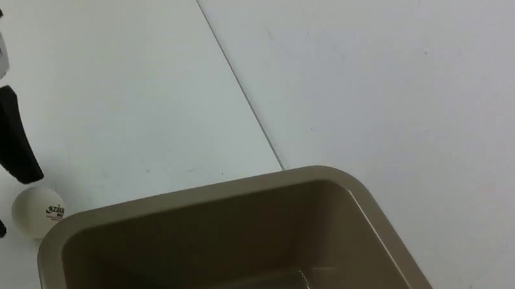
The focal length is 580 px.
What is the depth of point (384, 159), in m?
0.40
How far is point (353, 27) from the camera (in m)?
0.41
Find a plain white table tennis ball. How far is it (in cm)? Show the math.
Position in the image: (39, 209)
Edges: (18, 227), (55, 192)
Size in the image = √((55 − 18)² + (227 − 192)²) = 51 px
Physical size ≈ 3.9 cm
Distance = focal length × physical size ÷ size in the image = 580 × 3.9 ÷ 51 = 44.4 cm
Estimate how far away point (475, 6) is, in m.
0.30
